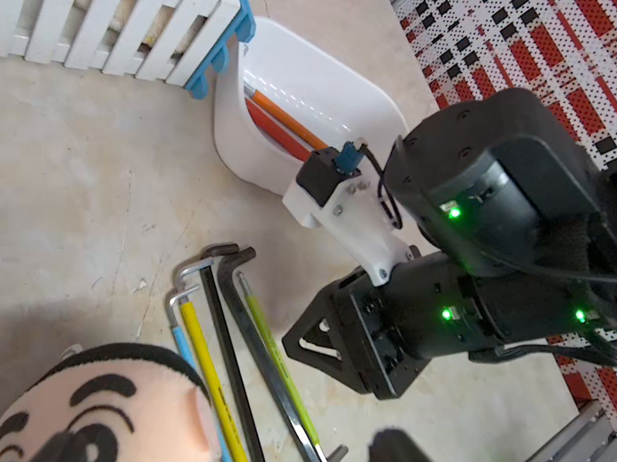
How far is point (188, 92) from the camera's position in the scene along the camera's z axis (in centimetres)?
43.4

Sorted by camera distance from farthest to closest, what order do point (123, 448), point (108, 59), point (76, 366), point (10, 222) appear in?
1. point (108, 59)
2. point (10, 222)
3. point (76, 366)
4. point (123, 448)

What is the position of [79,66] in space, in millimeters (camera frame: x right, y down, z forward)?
(-190, -128, 348)

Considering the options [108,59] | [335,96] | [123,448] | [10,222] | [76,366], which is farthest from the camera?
[335,96]

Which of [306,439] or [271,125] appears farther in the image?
[271,125]

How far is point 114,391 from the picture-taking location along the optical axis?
19.7 centimetres

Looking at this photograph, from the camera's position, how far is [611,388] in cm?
78.4

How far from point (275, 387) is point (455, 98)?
0.69 metres

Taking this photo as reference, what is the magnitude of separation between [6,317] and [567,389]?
0.74 meters

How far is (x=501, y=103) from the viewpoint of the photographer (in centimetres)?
21.4

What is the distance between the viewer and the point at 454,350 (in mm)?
294

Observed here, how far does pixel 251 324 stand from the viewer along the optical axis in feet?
1.24

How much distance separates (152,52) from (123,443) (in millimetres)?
295

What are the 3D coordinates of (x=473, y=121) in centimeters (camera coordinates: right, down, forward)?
(7.0, -4.6, 21.9)

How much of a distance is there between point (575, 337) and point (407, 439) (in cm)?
20.0

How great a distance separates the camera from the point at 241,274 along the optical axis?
1.302 feet

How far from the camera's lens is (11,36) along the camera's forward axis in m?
0.30

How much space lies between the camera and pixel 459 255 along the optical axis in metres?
0.23

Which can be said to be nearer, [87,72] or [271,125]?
[87,72]

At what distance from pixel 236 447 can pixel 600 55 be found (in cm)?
75.4

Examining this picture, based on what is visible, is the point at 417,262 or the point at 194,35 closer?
the point at 417,262

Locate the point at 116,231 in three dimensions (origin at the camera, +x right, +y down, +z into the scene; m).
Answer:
(-0.145, 0.001, 0.329)

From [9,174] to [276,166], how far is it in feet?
0.73
